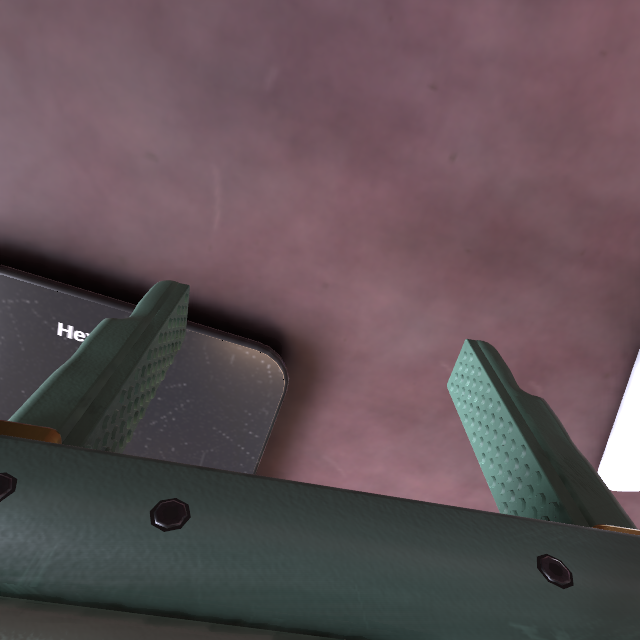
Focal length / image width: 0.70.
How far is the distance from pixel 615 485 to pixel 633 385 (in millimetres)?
62

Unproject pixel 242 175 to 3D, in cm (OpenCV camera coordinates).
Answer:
(-3.2, -6.0, 18.8)

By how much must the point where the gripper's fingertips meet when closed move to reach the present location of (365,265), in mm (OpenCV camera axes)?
(19, -30, 53)

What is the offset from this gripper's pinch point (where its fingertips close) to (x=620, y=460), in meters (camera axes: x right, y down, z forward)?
(0.155, 0.068, 0.086)

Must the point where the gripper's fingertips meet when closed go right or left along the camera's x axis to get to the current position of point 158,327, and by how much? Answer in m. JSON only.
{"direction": "left", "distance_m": 0.043}

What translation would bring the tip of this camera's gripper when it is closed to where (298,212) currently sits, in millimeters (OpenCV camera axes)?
(-11, -52, 42)

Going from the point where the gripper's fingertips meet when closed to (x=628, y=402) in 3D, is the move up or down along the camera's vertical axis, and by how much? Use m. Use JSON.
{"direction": "down", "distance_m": 0.036}

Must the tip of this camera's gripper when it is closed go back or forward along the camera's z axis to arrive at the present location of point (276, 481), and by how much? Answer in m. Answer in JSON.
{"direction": "back", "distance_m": 0.089}

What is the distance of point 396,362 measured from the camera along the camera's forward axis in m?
0.228

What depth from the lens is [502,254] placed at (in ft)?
0.663

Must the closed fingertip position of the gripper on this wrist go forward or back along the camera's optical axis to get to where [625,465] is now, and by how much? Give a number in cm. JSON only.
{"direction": "forward", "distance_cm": 8.7}

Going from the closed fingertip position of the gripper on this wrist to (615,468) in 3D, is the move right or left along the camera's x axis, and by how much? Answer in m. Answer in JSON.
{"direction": "right", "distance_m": 0.155}

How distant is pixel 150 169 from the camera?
188 millimetres

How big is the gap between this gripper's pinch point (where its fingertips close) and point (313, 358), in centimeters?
7.7

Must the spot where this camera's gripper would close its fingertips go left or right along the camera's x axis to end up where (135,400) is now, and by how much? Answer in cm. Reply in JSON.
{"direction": "left", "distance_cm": 4.5}

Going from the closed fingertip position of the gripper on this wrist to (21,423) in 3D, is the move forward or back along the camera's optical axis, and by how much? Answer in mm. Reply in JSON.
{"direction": "back", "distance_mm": 77}

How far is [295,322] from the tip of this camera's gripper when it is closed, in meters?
0.068

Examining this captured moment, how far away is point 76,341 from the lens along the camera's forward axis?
205 mm
